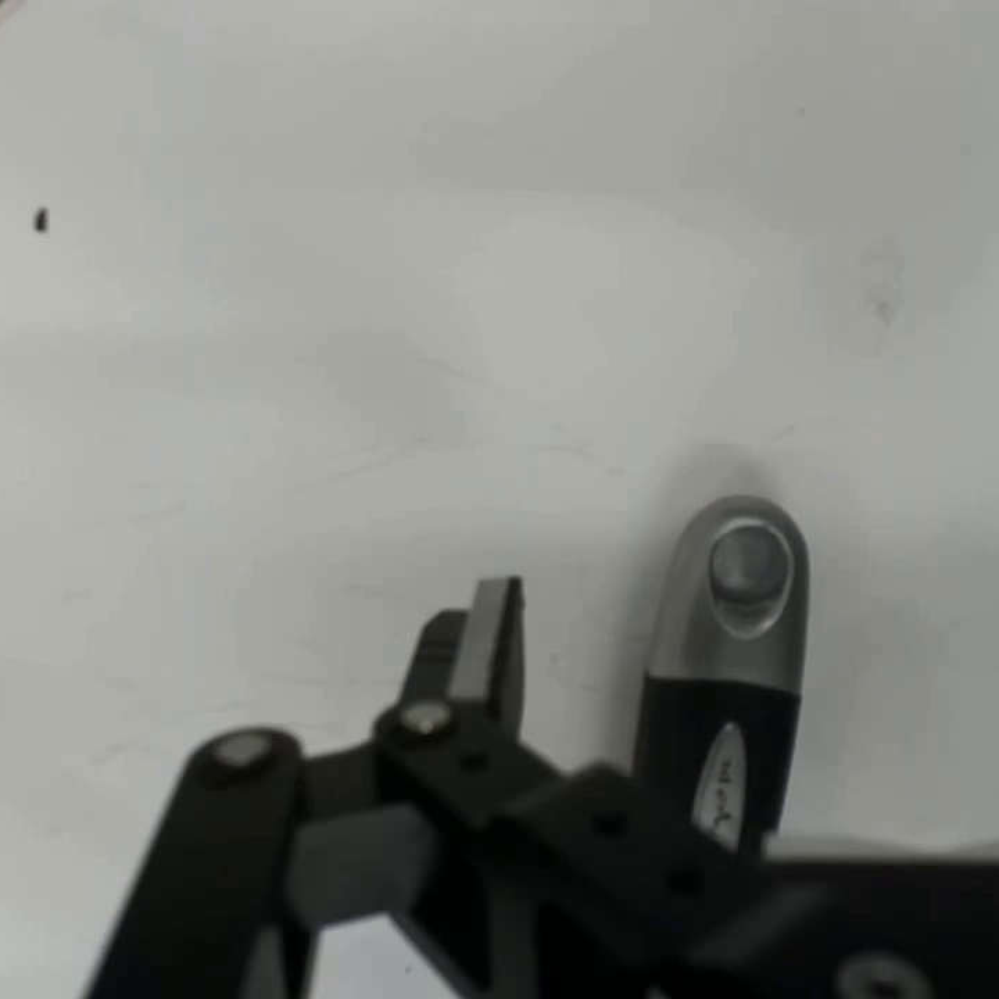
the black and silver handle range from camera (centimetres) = 17.7
